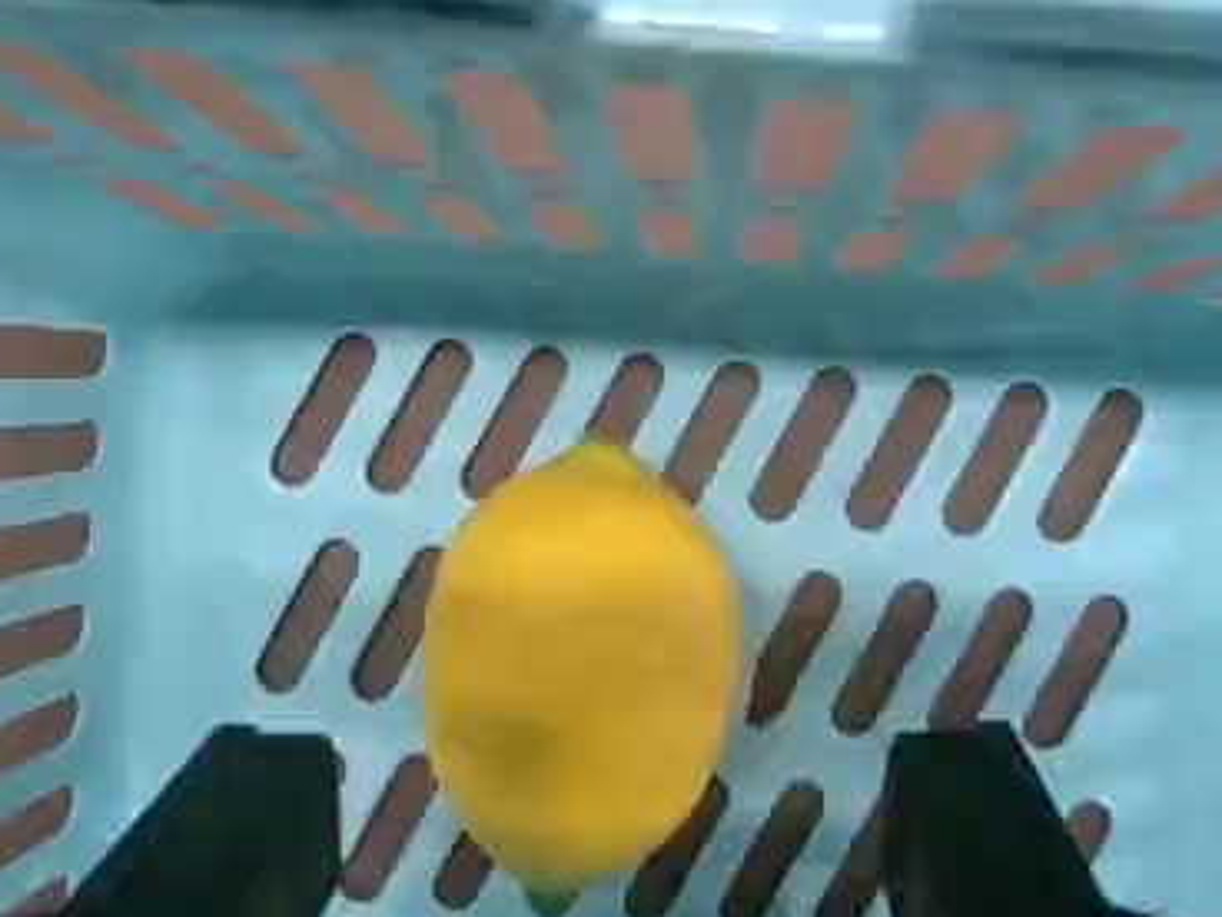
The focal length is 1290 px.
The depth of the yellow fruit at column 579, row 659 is 23 centimeters.
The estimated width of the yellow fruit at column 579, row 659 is 7 centimeters.
